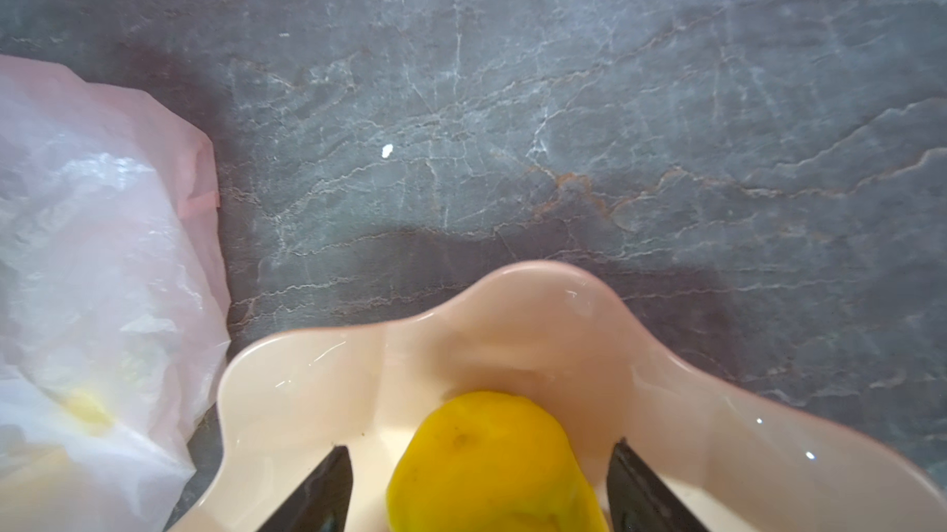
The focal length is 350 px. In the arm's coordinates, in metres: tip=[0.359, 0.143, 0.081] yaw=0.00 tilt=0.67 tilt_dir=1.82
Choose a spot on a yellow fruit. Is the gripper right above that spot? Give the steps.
Yellow fruit: pixel (495, 495)
Spot straight below the gripper: (470, 469)
Gap right in the picture ~ 0.007 m
Gap up in the picture ~ -0.004 m
Picture right, in the arm's axes = (cos(yaw), sin(yaw)) = (cos(0.00), sin(0.00)) = (1.000, 0.000)
Picture up, in the arm's axes = (-sin(yaw), cos(yaw)) = (0.000, 1.000)
Move = gap right * picture right + gap up * picture up = 0.007 * (1.000, 0.000) + (-0.004) * (0.000, 1.000) = (0.007, -0.004) m
Goal = tip + move = (0.359, 0.143) + (0.007, -0.004) = (0.366, 0.139) m
Length of the move = sqrt(0.007**2 + (-0.004)**2) = 0.008 m
Lined up (within 0.02 m)? 0.008 < 0.02, so yes
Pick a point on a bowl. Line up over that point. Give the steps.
Bowl: pixel (307, 376)
Spot straight below the gripper: (470, 469)
Gap right in the picture ~ -0.056 m
Gap up in the picture ~ 0.021 m
Picture right, in the arm's axes = (cos(yaw), sin(yaw)) = (cos(0.00), sin(0.00)) = (1.000, 0.000)
Picture up, in the arm's axes = (-sin(yaw), cos(yaw)) = (0.000, 1.000)
Move = gap right * picture right + gap up * picture up = -0.056 * (1.000, 0.000) + 0.021 * (0.000, 1.000) = (-0.056, 0.021) m
Goal = tip + move = (0.359, 0.143) + (-0.056, 0.021) = (0.303, 0.164) m
Length of the move = sqrt((-0.056)**2 + 0.021**2) = 0.060 m
Already lined up (within 0.02 m)? 0.060 >= 0.02, so no
